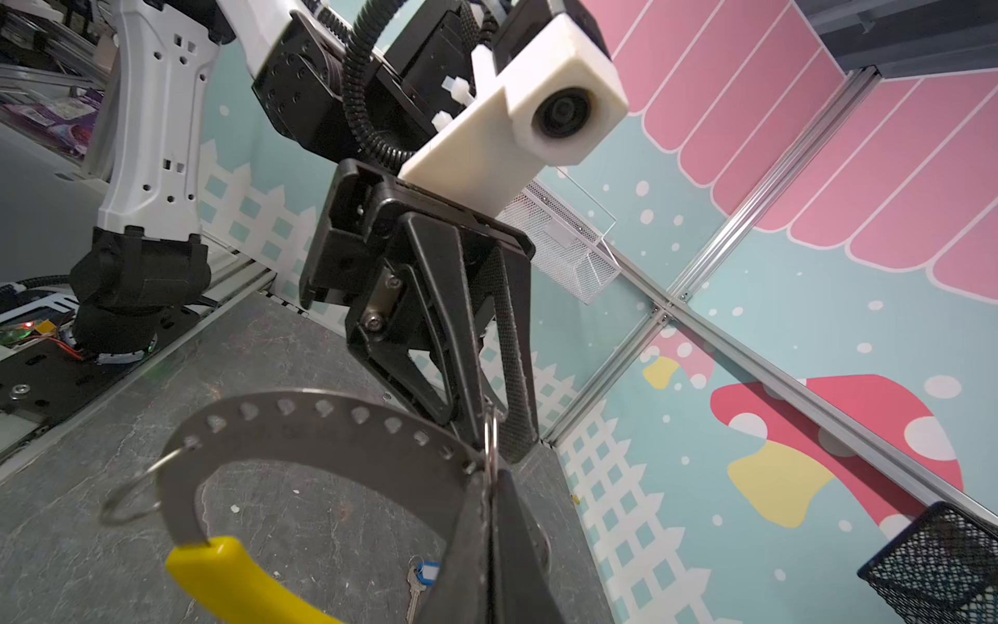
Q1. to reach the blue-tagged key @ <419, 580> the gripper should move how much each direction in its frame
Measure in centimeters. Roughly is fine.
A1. 8 to the left, 36 down, 16 forward

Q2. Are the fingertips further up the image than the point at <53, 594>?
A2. yes

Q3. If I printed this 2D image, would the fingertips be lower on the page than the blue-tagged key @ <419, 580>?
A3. no

